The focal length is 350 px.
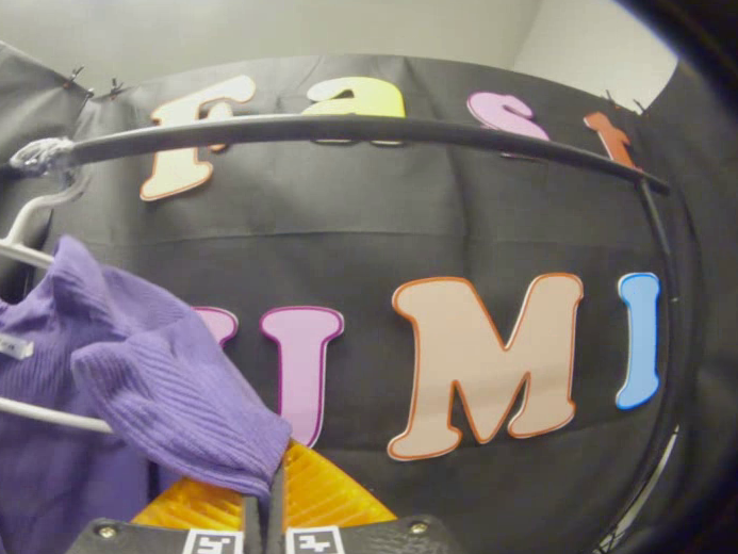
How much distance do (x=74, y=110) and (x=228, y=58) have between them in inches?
19.40

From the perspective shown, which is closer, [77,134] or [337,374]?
[337,374]

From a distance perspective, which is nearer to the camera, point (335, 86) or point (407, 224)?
point (407, 224)

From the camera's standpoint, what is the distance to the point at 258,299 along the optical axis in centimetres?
49.1

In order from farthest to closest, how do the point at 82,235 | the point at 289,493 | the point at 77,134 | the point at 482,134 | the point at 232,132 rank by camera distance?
the point at 77,134 → the point at 82,235 → the point at 482,134 → the point at 232,132 → the point at 289,493

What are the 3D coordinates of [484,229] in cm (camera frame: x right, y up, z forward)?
(20.2, 9.1, 56.0)

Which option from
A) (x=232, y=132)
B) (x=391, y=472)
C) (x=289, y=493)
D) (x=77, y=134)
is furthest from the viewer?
(x=77, y=134)

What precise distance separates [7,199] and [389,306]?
0.76 meters

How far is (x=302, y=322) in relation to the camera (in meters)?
0.48

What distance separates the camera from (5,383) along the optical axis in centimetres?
9.0

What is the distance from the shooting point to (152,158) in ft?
1.90

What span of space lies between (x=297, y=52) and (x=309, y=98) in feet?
1.09

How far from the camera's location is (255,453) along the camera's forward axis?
0.315 ft

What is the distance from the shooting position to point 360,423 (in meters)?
0.45

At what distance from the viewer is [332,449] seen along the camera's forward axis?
17.26 inches

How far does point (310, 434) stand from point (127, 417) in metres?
0.41

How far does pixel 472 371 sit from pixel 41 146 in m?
0.56

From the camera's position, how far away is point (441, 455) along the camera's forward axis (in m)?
0.45

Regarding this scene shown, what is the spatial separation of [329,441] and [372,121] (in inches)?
17.93

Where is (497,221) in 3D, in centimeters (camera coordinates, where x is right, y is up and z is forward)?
(23.5, 11.0, 57.1)

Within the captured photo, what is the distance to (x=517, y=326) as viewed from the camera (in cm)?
49.8

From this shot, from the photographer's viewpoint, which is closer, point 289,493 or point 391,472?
point 289,493

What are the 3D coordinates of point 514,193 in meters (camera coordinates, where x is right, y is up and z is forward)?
(0.294, 0.179, 0.603)
